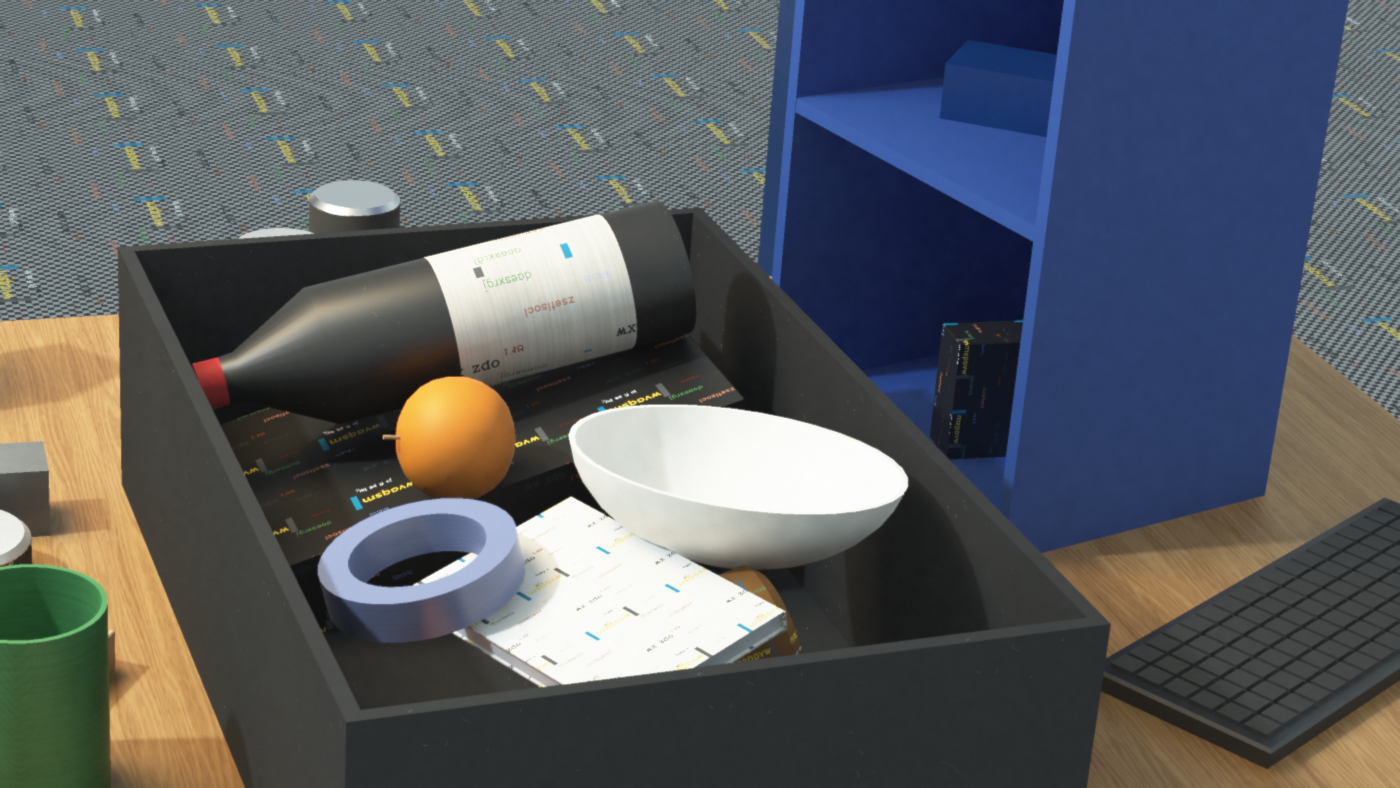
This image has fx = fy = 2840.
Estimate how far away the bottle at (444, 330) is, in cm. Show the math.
Physical size ≈ 7.7 cm
Endpoints: (426, 257), (456, 376)
Size in the image = √((456 − 426)² + (376 − 257)²) = 123 px
Depth = focal length × physical size / size in the image = 2840 × 7.7 / 123 = 177.8 cm
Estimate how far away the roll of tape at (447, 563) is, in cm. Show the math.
Physical size ≈ 10.7 cm
Endpoints: (324, 596), (519, 544)
Size in the image = √((519 − 324)² + (596 − 544)²) = 202 px
Depth = focal length × physical size / size in the image = 2840 × 10.7 / 202 = 150.4 cm
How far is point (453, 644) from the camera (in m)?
1.720
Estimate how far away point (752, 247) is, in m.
4.927
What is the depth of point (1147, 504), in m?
1.930
